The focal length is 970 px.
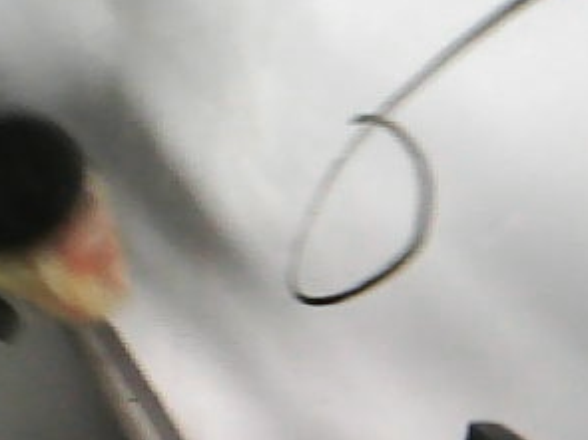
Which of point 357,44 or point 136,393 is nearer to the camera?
point 357,44

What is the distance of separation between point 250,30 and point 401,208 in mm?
64

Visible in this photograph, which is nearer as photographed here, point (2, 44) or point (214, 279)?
point (214, 279)

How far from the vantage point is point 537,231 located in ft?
0.623

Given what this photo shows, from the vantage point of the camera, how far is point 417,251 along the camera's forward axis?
0.212 metres

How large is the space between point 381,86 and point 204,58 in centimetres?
6.3

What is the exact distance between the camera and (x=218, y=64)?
0.837ft

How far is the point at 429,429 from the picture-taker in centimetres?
21.5

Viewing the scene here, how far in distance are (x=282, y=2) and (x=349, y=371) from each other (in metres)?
0.089

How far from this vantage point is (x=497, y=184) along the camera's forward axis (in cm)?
19.5

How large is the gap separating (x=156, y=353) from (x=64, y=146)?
14.6cm

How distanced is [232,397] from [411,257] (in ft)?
0.261

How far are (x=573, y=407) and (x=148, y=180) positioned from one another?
143 mm

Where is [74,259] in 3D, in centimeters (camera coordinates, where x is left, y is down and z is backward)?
(3.5, 0.6, -15.5)

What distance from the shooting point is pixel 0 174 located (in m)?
0.151

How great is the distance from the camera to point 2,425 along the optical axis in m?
1.354

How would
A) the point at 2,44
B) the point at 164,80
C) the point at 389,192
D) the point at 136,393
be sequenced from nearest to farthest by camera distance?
1. the point at 389,192
2. the point at 164,80
3. the point at 136,393
4. the point at 2,44

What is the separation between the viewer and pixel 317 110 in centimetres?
22.9

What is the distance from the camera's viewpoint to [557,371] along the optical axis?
0.625ft

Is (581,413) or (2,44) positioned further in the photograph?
(2,44)

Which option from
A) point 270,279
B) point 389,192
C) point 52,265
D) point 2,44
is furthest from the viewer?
point 2,44

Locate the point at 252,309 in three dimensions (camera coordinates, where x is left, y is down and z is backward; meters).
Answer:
(0.011, 0.024, -0.256)

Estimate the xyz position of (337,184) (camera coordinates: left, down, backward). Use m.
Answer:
(-0.010, -0.008, -0.227)
